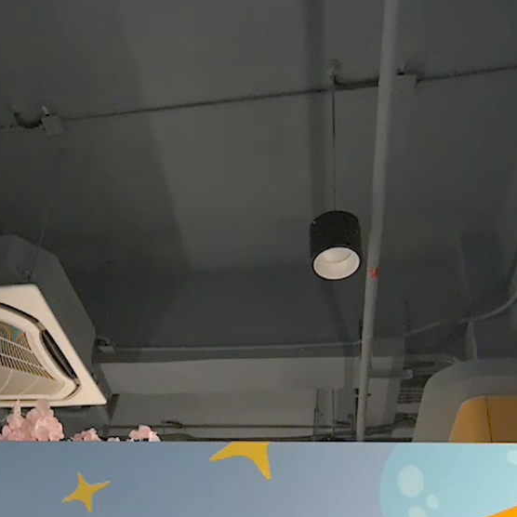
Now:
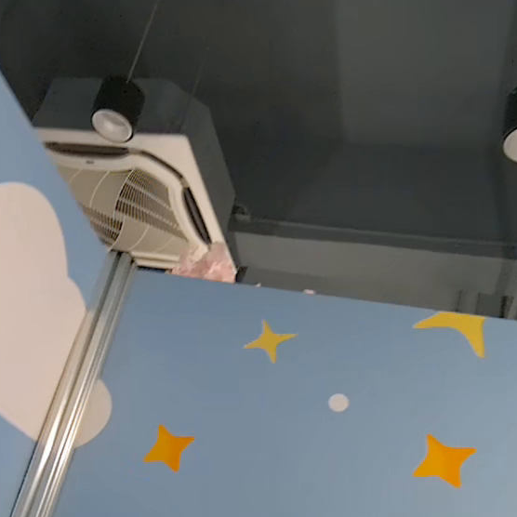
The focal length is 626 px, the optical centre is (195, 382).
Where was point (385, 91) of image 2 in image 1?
[219, 224]
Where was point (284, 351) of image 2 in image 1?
[99, 499]
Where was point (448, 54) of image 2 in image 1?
[265, 190]
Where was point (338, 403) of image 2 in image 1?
out of view
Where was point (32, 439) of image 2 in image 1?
out of view
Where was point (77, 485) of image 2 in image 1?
out of view
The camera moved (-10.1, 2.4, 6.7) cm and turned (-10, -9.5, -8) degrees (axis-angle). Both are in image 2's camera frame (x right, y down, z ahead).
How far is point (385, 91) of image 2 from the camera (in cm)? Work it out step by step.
Same point in image 1: (219, 224)
Lens distortion: small, but non-square pixels can throw off triangulation
Depth by eye ≈ 276.7 cm
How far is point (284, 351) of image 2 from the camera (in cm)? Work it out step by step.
Same point in image 1: (99, 499)
Lens distortion: small, but non-square pixels can throw off triangulation
Depth by eye ≈ 73.5 cm
